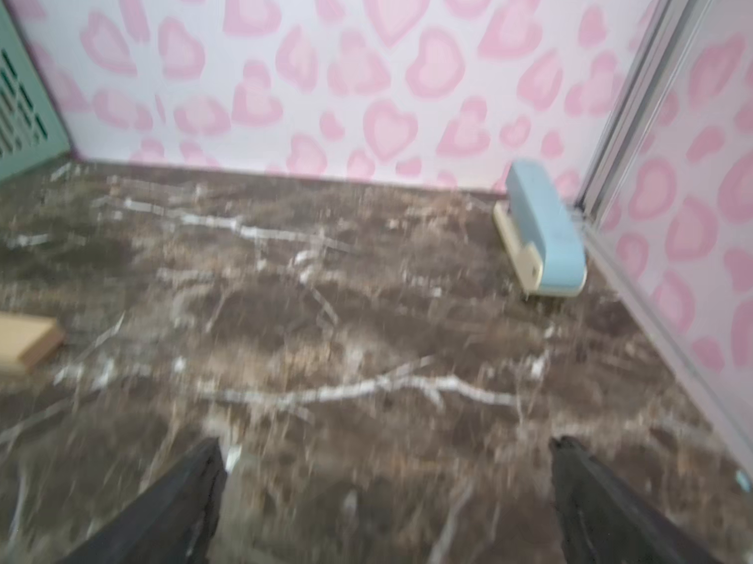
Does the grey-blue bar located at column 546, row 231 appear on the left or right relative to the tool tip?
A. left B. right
B

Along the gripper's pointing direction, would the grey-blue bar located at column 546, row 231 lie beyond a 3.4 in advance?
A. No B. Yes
B

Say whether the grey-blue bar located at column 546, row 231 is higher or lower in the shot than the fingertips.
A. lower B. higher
B

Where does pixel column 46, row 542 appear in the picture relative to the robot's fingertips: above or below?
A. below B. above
A

